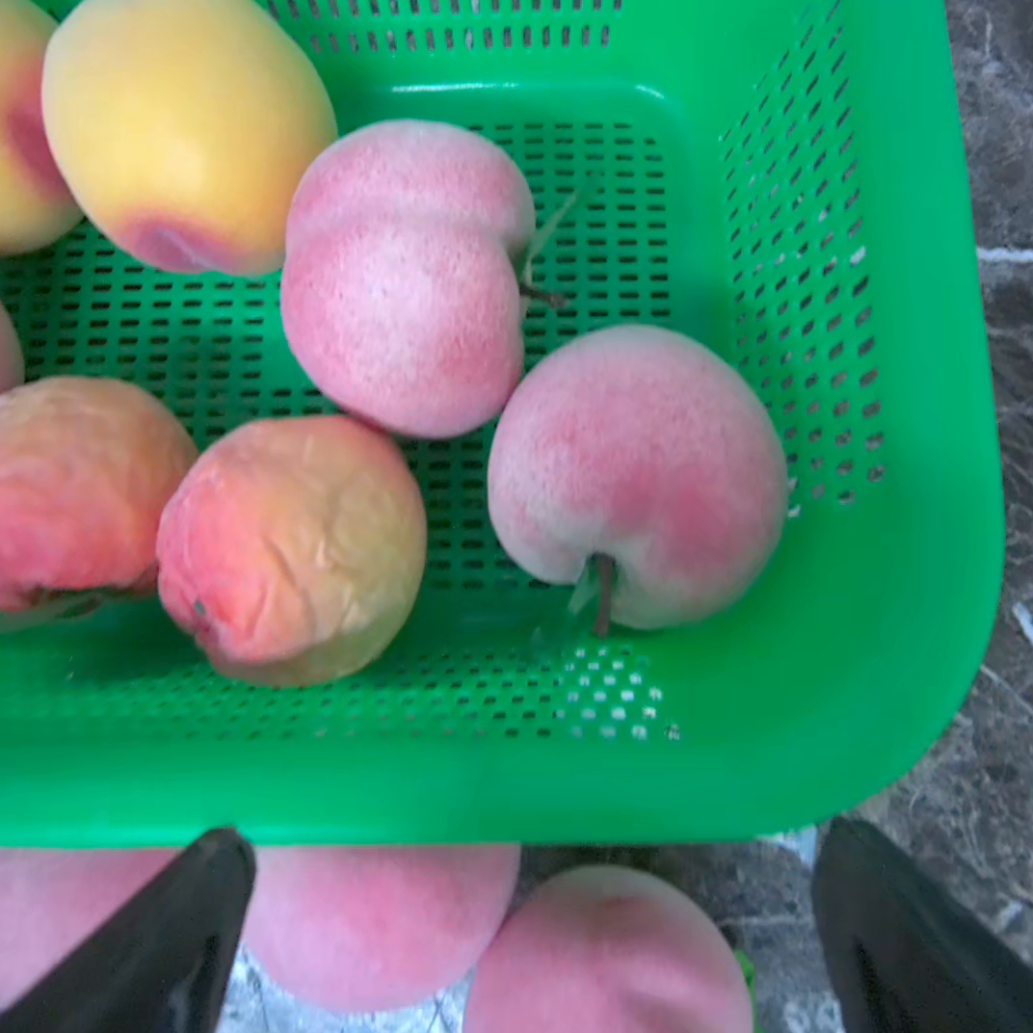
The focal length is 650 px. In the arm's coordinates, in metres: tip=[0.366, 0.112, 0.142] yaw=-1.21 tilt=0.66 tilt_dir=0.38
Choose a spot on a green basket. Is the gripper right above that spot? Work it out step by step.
Green basket: pixel (704, 66)
Where the gripper would land: (544, 800)
Offset right in the picture ~ 0.055 m
Offset up in the picture ~ 0.214 m
Picture right, in the arm's axes = (cos(yaw), sin(yaw)) = (cos(-1.21), sin(-1.21)) = (0.353, -0.936)
Picture up, in the arm's axes = (-sin(yaw), cos(yaw)) = (0.936, 0.353)
Move = offset right * picture right + offset up * picture up = 0.055 * (0.353, -0.936) + 0.214 * (0.936, 0.353) = (0.220, 0.024) m
New position = tip + move = (0.366, 0.112) + (0.220, 0.024) = (0.586, 0.136) m
Length of the move = sqrt(0.220**2 + 0.024**2) = 0.221 m
Lined up (within 0.02 m)? 0.221 >= 0.02, so no
